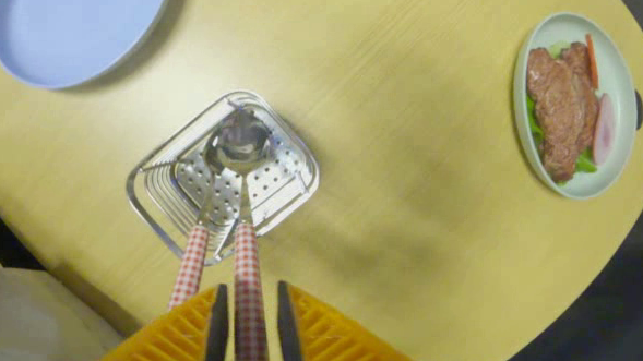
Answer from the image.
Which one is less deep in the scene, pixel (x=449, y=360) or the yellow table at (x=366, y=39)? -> The yellow table at (x=366, y=39) is closer to the camera.
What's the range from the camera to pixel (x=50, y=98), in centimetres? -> Roughly 26 centimetres.
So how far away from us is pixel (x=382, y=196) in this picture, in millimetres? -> Depth: 310 millimetres.
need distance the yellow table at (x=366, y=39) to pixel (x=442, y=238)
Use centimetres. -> roughly 22 centimetres
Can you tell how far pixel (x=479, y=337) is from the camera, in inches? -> I'd say 14 inches.
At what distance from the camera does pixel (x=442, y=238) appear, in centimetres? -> Pixel (x=442, y=238) sits about 32 centimetres away.
